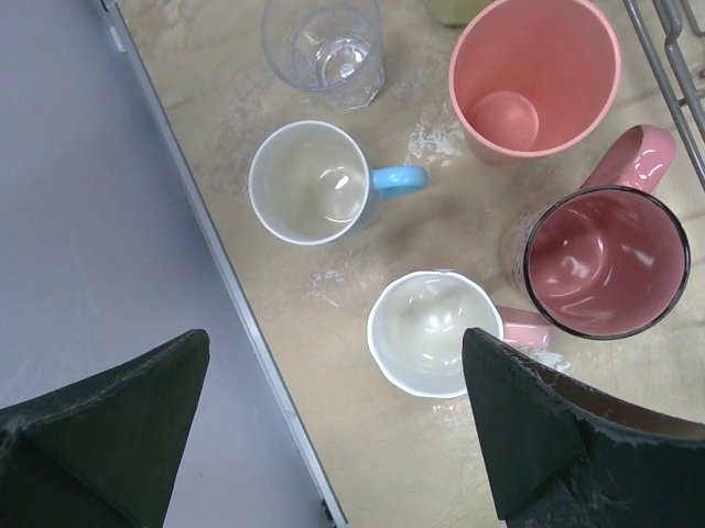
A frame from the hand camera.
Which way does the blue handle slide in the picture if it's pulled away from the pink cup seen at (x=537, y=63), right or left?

Left.

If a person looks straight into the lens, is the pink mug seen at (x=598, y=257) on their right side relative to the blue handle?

No.

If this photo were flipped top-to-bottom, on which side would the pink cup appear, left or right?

Right.

